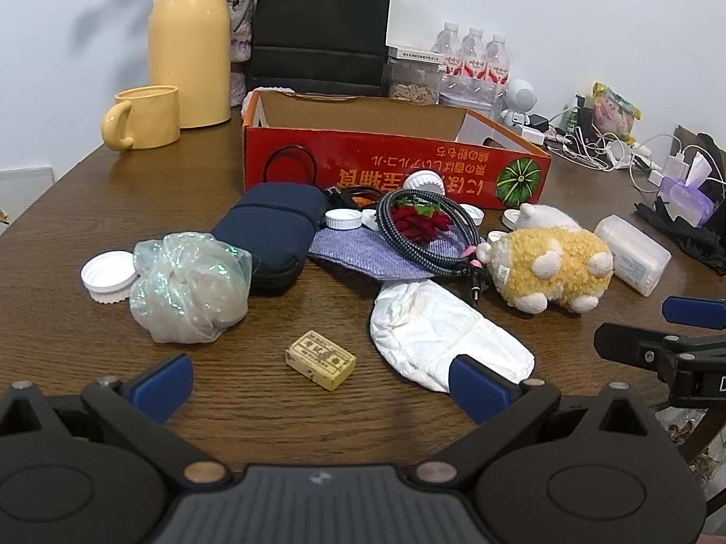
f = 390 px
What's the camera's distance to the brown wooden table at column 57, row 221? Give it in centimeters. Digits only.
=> 31.5
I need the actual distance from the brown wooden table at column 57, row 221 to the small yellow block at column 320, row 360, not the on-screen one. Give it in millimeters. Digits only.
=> 294
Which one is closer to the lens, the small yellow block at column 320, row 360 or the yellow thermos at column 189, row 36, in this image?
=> small yellow block
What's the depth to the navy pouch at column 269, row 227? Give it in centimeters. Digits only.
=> 26.6
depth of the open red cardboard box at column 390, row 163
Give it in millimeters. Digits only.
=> 361
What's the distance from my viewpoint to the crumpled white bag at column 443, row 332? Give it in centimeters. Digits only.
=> 22.0
